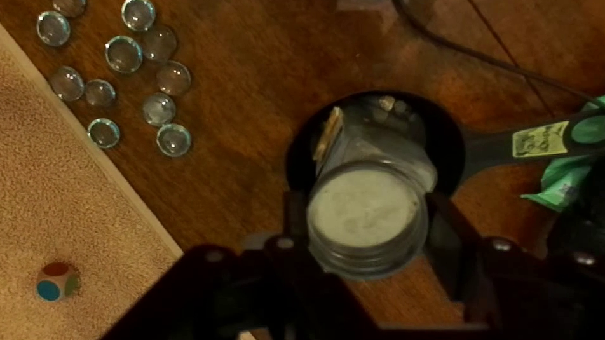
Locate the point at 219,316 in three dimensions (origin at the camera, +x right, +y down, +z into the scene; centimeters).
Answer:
(-2.1, 3.6, 11.4)

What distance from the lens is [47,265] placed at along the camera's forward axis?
309 mm

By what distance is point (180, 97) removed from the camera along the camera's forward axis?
0.275m

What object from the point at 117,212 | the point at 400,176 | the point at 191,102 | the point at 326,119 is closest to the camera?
the point at 400,176

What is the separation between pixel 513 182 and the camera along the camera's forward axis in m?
0.290

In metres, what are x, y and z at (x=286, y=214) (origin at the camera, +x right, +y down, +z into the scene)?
(-0.005, 0.014, 0.148)

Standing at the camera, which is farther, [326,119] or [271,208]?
[271,208]

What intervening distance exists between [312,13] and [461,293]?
175 mm

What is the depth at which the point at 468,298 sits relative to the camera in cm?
13.3

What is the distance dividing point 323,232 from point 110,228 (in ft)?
0.636

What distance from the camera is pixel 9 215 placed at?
0.302 metres

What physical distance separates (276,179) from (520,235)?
15.8 cm

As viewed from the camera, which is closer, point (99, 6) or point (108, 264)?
point (99, 6)

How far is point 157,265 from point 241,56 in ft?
0.506

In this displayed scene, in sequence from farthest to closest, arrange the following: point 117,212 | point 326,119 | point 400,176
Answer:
point 117,212
point 326,119
point 400,176

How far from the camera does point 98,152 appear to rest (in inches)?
11.30

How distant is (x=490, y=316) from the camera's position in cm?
10.1

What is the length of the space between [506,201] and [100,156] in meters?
0.255

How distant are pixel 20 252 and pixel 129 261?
0.251 ft

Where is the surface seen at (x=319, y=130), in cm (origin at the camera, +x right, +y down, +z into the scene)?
(0.9, -2.2, 25.5)

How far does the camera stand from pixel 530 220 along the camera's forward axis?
29.9 cm

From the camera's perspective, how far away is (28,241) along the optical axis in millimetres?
309

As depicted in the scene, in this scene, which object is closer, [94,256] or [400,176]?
[400,176]
